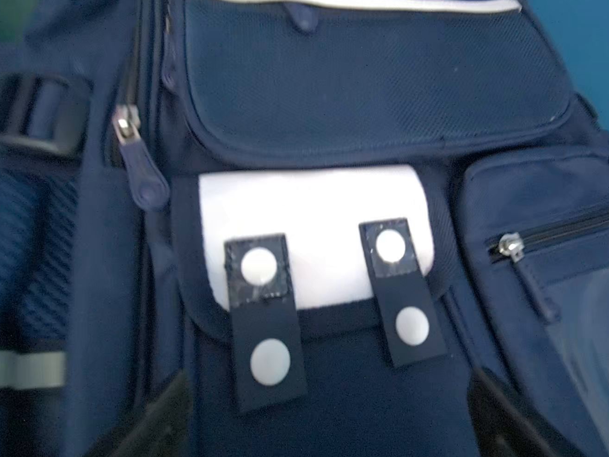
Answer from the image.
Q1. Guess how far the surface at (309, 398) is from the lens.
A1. 0.130 meters.

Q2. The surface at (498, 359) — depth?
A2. 0.144 meters.

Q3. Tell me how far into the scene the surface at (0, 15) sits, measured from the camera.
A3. 0.220 meters.

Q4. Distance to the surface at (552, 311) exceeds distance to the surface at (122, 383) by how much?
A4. 0.028 meters.

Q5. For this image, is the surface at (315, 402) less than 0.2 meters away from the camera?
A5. Yes.

